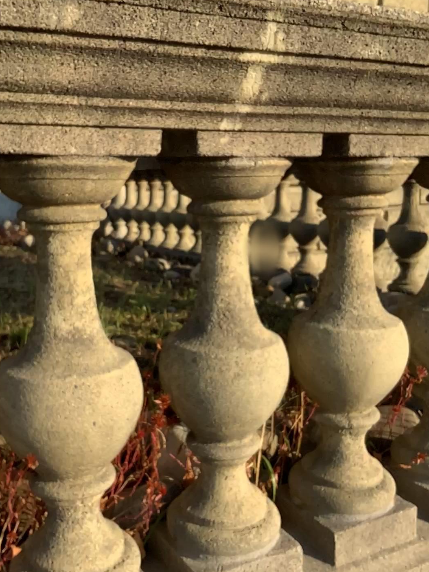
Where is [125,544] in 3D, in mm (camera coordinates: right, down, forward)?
(-130, 381, 955)

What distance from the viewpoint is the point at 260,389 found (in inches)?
38.5

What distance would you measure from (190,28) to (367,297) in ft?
1.88

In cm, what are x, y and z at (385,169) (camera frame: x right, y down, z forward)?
(27, -18, 104)

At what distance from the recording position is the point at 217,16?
2.42 ft

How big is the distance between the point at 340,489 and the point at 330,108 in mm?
641

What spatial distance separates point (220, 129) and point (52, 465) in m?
0.49

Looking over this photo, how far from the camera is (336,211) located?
1096 mm

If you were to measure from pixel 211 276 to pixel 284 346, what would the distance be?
0.89ft

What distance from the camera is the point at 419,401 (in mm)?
1306

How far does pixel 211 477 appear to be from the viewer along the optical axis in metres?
1.04

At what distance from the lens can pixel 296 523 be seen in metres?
1.17

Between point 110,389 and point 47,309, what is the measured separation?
0.13 metres

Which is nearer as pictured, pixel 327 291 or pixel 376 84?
pixel 376 84

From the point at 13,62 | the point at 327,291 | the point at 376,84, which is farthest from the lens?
the point at 327,291

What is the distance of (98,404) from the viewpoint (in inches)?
33.0

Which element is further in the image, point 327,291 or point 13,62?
point 327,291

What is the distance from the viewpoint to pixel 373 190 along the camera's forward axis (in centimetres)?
106

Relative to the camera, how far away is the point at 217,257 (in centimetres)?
96

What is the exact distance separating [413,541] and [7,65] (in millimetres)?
1025

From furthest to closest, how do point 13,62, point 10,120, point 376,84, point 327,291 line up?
point 327,291
point 376,84
point 10,120
point 13,62

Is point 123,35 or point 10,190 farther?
point 10,190

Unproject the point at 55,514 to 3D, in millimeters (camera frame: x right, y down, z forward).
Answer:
(-224, 322, 913)
